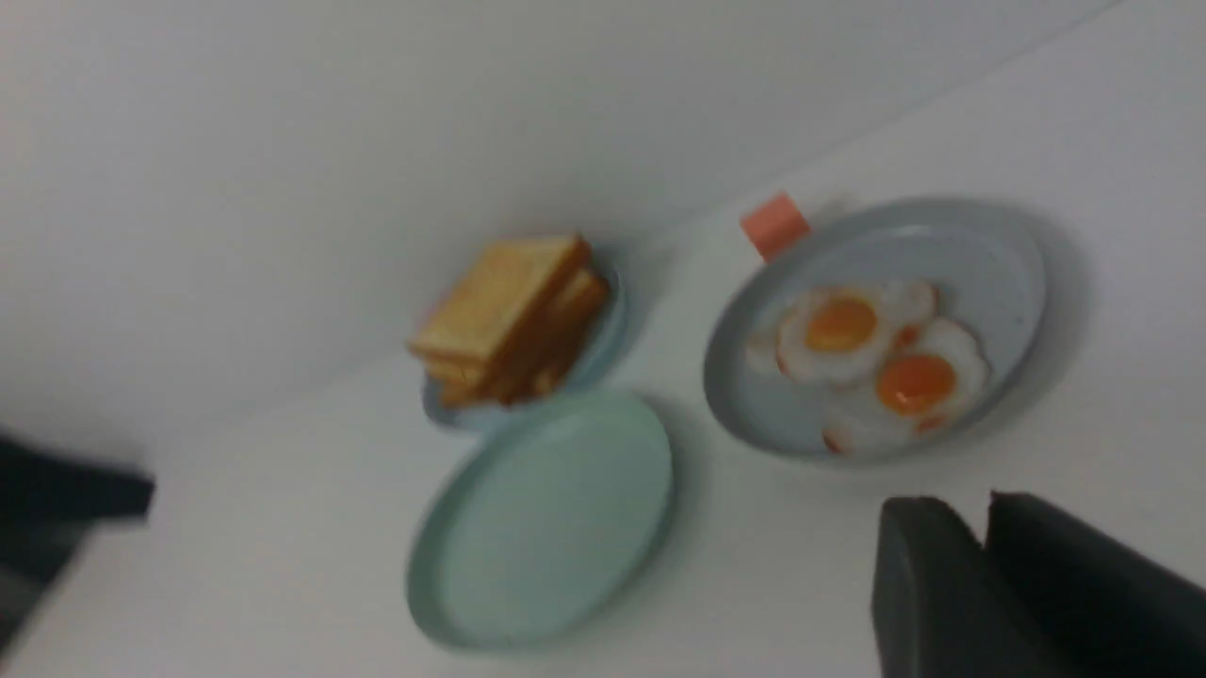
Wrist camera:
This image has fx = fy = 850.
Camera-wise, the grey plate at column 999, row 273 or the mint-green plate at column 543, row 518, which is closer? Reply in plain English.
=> The grey plate at column 999, row 273 and the mint-green plate at column 543, row 518 differ in depth, and the closer of them is the grey plate.
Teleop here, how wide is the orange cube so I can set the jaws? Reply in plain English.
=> To grasp the orange cube, the gripper must open about 3.4cm.
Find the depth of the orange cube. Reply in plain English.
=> The orange cube is at a depth of 53.4cm.
